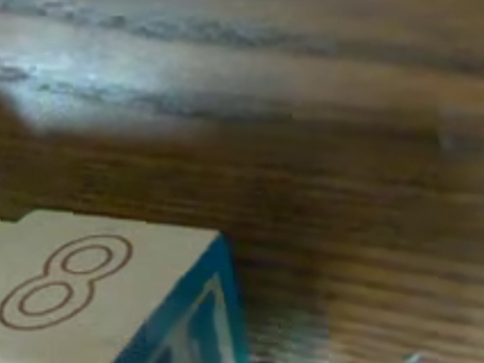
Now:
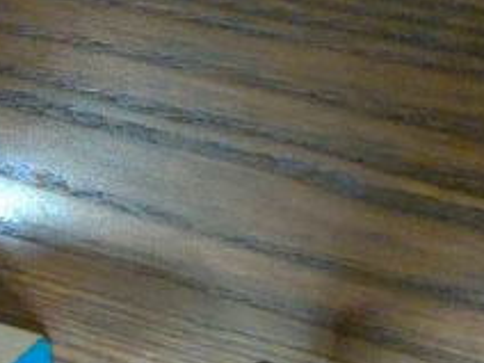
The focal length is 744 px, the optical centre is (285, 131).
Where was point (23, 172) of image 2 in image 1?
[180, 27]
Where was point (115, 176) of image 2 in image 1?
[305, 10]
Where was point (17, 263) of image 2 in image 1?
[180, 148]
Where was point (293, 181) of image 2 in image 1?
out of view
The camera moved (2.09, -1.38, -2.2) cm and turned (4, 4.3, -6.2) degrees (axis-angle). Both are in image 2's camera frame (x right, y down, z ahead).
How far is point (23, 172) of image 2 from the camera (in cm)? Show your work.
In image 1: (180, 27)
Lens distortion: small
Without the rotation = (180, 27) rotated by (-4, -4.3, 6.2) degrees = (133, 65)
Disparity in x = 133 − 23 = 110 px
Pixels from centre = 133 − 285 = -152 px
Depth = (focal length × move right − pixels from centre × move ahead) / disparity = (744 × 2.09 − (-152) × (-2.2)) / 110 = (1554.96 − 334.4) / 110 = 1220.56 / 110 = 11.1 cm
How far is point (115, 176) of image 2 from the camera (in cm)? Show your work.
In image 1: (305, 10)
Lens distortion: small
Without the rotation = (305, 10) rotated by (-4, -4.3, 6.2) degrees = (259, 63)
Disparity in x = 259 − 115 = 144 px
Pixels from centre = 259 − 285 = -26 px
Depth = (focal length × move right − pixels from centre × move ahead) / disparity = (744 × 2.09 − (-26) × (-2.2)) / 144 = (1554.96 − 57.2) / 144 = 1497.76 / 144 = 10.4 cm
